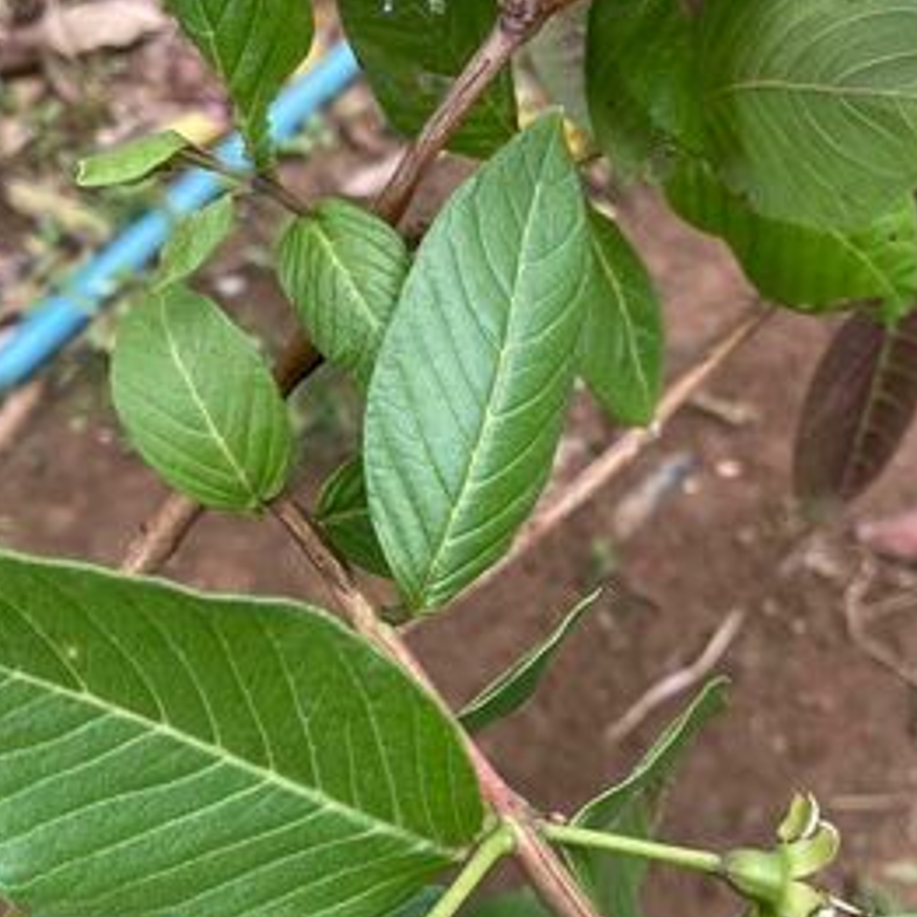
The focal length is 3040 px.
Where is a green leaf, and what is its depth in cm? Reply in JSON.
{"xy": [477, 369], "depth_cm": 38.1}
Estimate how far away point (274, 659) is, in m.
0.334
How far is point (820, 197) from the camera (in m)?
0.411
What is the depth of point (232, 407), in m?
0.395
